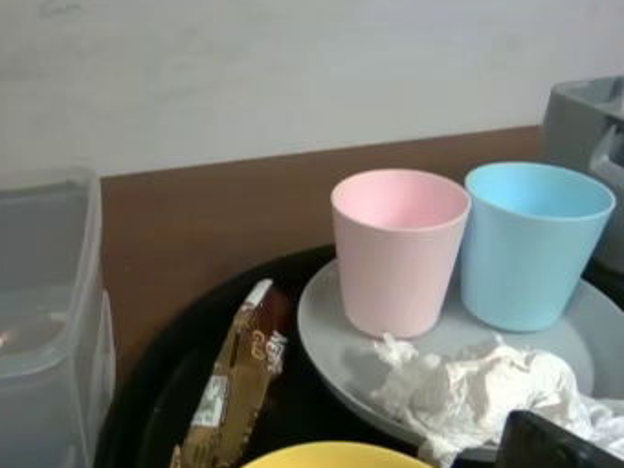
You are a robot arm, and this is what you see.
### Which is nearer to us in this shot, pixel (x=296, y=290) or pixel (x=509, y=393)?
pixel (x=509, y=393)

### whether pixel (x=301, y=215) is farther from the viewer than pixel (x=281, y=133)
no

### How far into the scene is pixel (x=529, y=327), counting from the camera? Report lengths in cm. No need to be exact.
38cm

